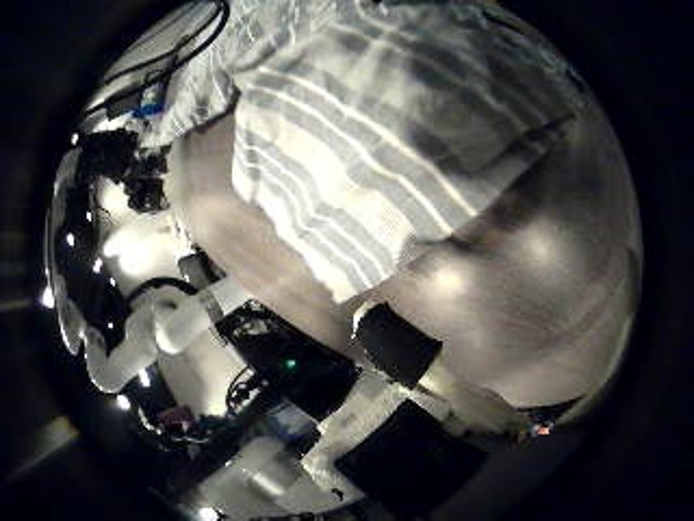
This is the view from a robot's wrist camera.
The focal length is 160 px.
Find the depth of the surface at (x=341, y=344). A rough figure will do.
0.19 m.
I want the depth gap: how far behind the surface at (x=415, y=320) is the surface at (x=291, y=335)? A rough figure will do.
0.30 m.
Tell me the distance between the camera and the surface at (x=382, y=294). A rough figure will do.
0.12 m.
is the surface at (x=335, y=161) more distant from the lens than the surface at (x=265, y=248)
No.
